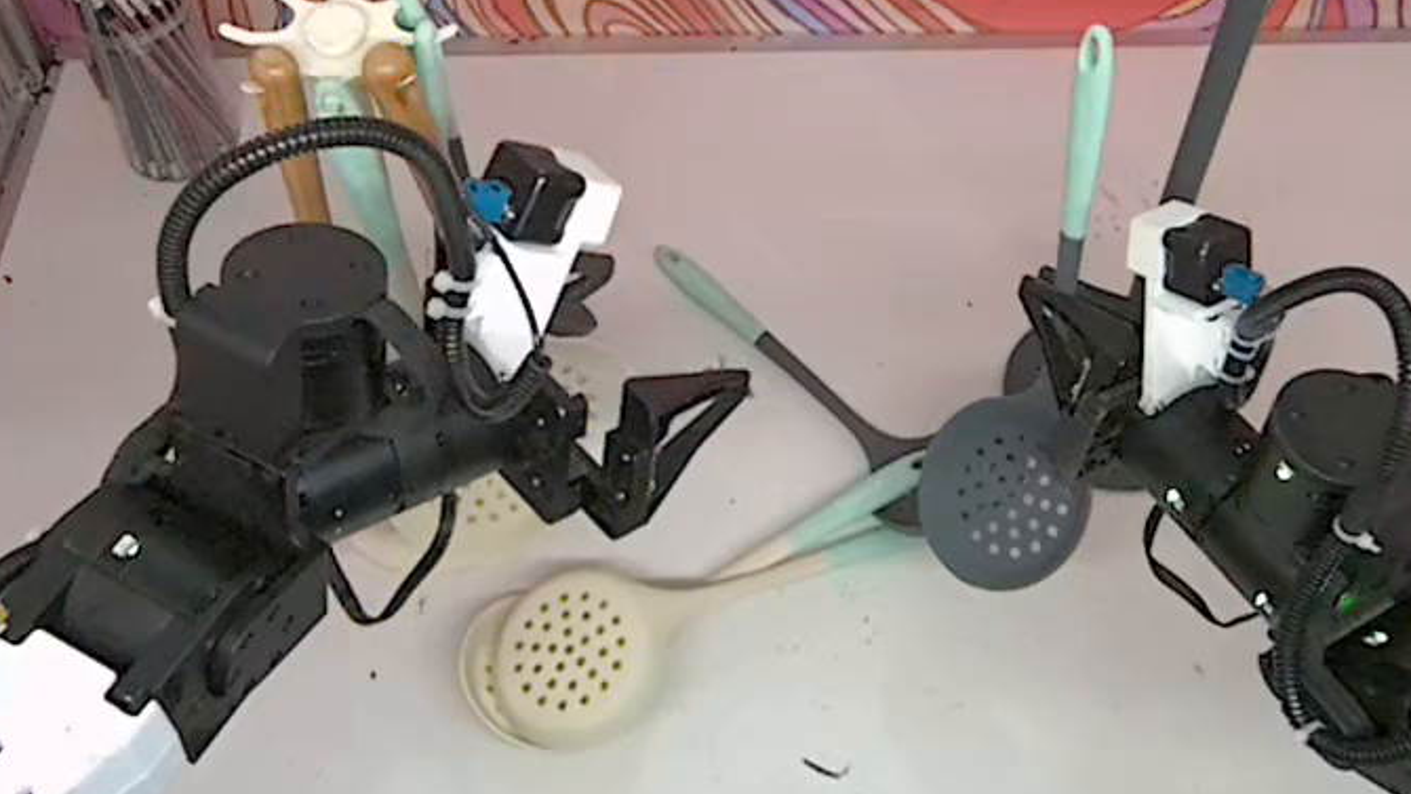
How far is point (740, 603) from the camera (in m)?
0.921
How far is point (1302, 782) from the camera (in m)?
0.870
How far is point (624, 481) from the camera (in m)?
0.601
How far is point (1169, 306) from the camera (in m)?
0.686
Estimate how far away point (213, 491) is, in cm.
54.4
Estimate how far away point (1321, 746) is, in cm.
62.0
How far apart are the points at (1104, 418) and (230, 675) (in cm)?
39.4
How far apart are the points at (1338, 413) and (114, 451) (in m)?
0.473
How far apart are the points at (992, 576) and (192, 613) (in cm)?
45.8
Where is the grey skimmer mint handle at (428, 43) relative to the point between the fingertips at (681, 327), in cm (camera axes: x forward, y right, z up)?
-1.4, -11.0, 12.5
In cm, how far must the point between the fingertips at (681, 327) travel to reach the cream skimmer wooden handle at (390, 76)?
16.8
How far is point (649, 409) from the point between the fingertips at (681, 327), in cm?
10.3
